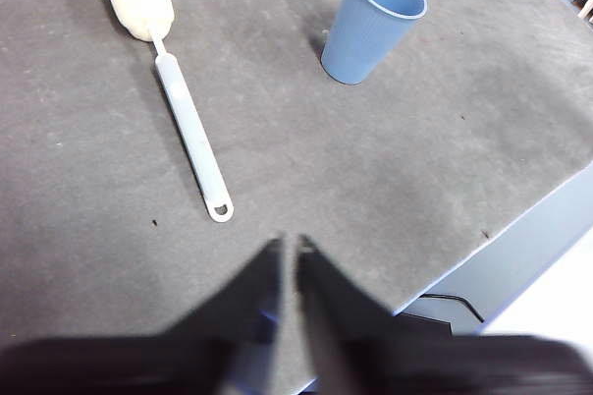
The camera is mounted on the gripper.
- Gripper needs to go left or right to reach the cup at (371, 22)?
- I'd say right.
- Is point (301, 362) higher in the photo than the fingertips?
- No.
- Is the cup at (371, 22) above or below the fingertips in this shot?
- In the shot, the cup at (371, 22) is above the fingertips.
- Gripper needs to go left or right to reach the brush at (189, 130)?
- I'd say left.
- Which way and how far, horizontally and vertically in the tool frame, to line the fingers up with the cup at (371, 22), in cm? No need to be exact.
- The alignment correction needed for the cup at (371, 22) in the gripper frame is 8 cm to the right and 5 cm up.
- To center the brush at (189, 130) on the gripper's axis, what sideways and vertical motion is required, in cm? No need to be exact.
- It's 8 cm to the left and 4 cm down.
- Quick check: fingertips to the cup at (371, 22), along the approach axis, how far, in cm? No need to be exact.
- 34 cm ahead.
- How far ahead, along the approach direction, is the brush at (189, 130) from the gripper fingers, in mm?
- I'd say 246 mm.
